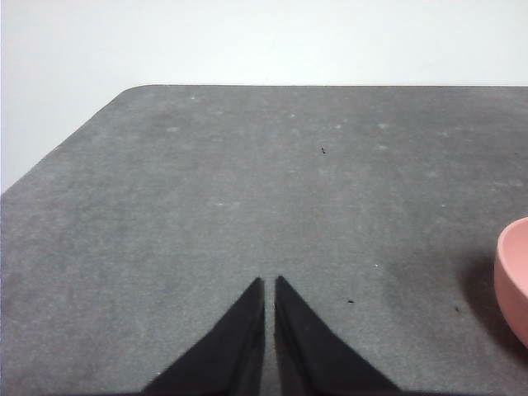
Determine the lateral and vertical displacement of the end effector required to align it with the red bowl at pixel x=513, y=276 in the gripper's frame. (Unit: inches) Right by 5.3in / down by 1.7in
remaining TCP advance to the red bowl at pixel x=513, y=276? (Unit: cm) 7.7cm
